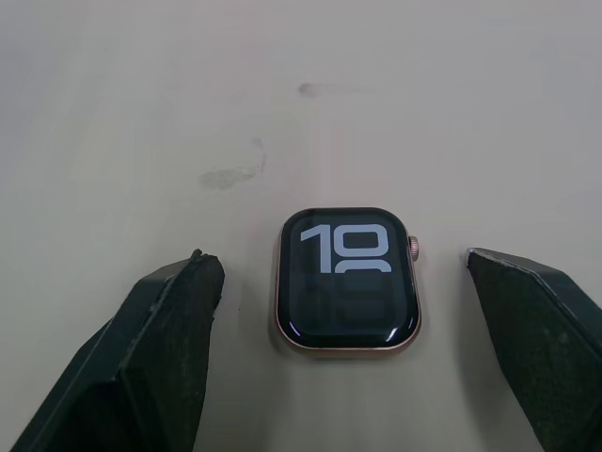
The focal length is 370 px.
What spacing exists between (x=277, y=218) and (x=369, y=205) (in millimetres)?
28

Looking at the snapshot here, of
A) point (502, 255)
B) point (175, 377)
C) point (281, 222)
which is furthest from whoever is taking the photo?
point (281, 222)

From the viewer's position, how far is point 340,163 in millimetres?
123

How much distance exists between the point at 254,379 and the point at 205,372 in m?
0.012

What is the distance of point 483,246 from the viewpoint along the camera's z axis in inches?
4.06

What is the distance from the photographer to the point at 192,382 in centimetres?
7.5

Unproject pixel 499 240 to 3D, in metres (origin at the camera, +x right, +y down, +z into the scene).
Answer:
(0.056, 0.004, 0.104)

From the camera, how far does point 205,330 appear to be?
8.9cm

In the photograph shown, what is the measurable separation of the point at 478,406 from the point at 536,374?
0.83 inches

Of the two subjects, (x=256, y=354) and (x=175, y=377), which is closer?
(x=175, y=377)

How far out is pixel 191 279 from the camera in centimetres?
8.2

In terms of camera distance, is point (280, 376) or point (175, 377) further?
point (280, 376)

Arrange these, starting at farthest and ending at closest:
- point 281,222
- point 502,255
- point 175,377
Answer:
point 281,222 → point 502,255 → point 175,377

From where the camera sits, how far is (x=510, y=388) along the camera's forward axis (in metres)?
0.086

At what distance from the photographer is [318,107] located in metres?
0.139

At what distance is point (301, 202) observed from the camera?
114 mm

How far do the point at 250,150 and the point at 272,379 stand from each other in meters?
0.075

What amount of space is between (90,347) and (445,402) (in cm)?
7.6

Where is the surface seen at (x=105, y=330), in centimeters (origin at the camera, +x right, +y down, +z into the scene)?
(-3.2, 1.7, 6.1)

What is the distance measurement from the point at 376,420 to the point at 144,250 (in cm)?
7.7

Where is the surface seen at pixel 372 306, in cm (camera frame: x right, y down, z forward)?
(1.7, 2.0, 9.0)

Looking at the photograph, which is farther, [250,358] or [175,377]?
[250,358]

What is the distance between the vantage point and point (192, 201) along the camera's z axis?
0.385ft
